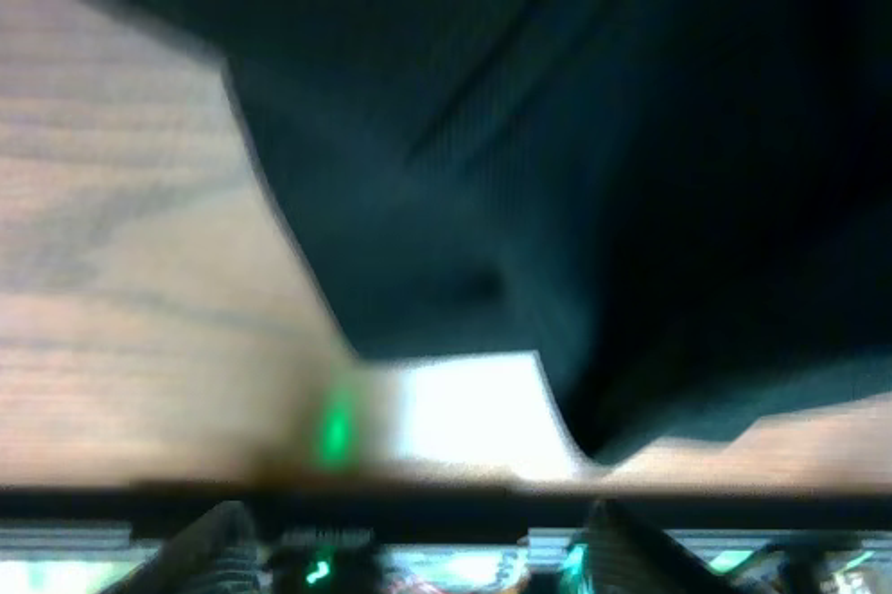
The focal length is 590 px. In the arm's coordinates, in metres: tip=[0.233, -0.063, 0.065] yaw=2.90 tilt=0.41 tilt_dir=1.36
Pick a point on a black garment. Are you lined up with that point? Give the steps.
Black garment: at (752, 167)
Spot straight below the gripper: (414, 213)
Error right in the picture ~ 0.062 m
Error up in the picture ~ 0.033 m
Picture right, in the arm's axes = (cos(yaw), sin(yaw)) = (cos(2.90), sin(2.90)) = (-0.971, 0.239)
Picture up, in the arm's axes = (-sin(yaw), cos(yaw)) = (-0.239, -0.971)
Move = error right * picture right + error up * picture up = 0.062 * (-0.971, 0.239) + 0.033 * (-0.239, -0.971) = (-0.068, -0.017) m
New position = tip + move = (0.233, -0.063) + (-0.068, -0.017) = (0.165, -0.080) m
Distance to move = sqrt((-0.068)**2 + (-0.017)**2) = 0.070 m
Lined up (within 0.02 m)? 0.070 >= 0.02, so no
